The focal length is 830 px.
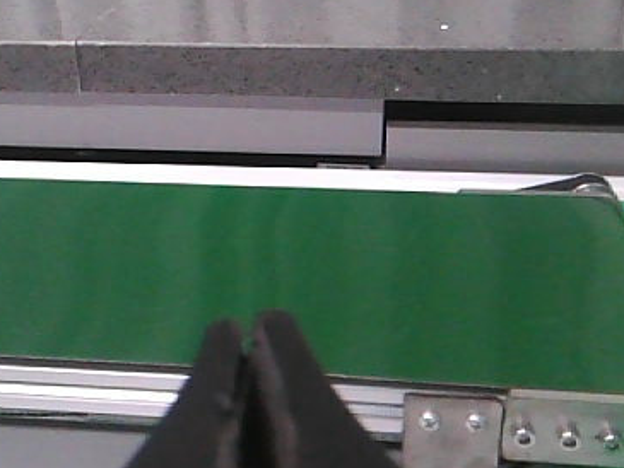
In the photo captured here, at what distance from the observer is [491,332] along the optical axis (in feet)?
1.097

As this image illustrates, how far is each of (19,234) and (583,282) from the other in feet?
0.852

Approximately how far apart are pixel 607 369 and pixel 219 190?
0.210 metres

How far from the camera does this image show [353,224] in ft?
1.343

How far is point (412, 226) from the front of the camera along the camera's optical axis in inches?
16.04

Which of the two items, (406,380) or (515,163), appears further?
(515,163)

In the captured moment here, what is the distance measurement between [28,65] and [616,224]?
42.2 centimetres

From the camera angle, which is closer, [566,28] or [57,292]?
[57,292]

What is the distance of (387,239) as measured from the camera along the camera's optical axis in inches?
15.61

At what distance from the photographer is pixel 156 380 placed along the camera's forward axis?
1.043 feet

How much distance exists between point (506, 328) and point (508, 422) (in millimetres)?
43

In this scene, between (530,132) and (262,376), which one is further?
(530,132)

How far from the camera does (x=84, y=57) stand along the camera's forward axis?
0.597m

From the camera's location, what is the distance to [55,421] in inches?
14.71

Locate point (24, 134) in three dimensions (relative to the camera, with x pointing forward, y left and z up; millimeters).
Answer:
(648, 228, 79)

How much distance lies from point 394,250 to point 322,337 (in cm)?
7.4

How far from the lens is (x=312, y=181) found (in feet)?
2.019

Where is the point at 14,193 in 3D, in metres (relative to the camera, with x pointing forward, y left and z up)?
(0.440, 0.160, 0.021)

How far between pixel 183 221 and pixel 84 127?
0.266 meters

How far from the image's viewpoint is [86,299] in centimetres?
35.5

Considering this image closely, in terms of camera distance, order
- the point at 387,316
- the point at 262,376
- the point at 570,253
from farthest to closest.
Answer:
the point at 570,253, the point at 387,316, the point at 262,376

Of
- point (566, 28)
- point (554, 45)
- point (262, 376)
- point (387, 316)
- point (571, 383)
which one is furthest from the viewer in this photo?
point (566, 28)

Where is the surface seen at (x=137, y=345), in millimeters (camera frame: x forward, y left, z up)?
(328, 68, -43)
